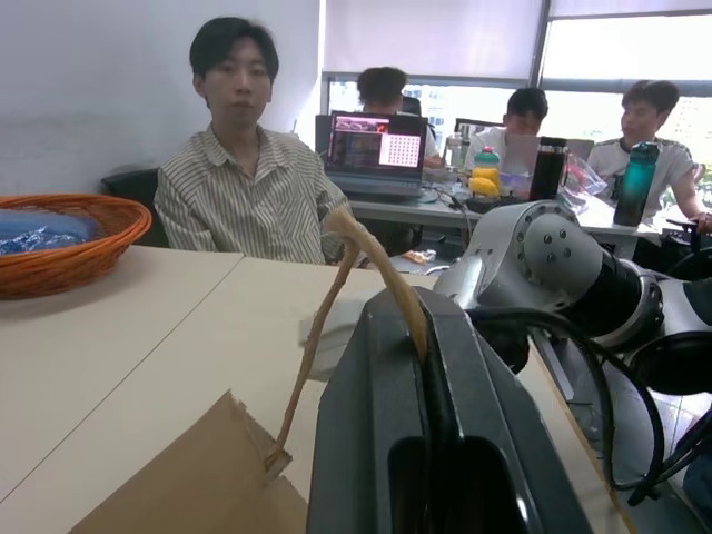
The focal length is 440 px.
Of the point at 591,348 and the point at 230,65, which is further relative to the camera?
the point at 230,65

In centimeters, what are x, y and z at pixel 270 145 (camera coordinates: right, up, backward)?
(-18.4, 27.3, -96.1)

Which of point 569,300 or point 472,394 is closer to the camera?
point 472,394

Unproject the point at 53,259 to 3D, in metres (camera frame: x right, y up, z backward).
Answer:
(-0.372, 0.013, -0.541)

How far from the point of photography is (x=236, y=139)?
92.1 cm

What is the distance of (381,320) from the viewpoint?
0.242ft

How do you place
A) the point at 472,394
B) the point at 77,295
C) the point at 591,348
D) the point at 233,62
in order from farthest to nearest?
the point at 233,62, the point at 77,295, the point at 591,348, the point at 472,394

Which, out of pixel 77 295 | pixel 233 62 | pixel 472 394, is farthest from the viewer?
pixel 233 62

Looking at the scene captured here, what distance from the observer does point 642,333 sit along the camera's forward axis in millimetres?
287

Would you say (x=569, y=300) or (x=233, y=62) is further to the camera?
(x=233, y=62)

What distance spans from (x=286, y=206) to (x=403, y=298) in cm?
92.3

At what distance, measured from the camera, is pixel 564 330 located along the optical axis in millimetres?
215

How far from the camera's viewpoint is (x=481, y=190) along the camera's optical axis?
50.78 inches

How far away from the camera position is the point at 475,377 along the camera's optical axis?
65 millimetres

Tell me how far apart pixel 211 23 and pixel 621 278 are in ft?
2.926

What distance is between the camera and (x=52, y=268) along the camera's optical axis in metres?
0.543

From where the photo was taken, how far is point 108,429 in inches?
13.99

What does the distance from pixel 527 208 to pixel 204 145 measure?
2.652 feet

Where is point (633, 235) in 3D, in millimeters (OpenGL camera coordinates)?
(695, 87, -1090)

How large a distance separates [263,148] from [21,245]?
0.500m

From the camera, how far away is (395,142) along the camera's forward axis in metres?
1.325

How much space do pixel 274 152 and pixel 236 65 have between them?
0.614 ft

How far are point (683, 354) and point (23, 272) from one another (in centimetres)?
66.0
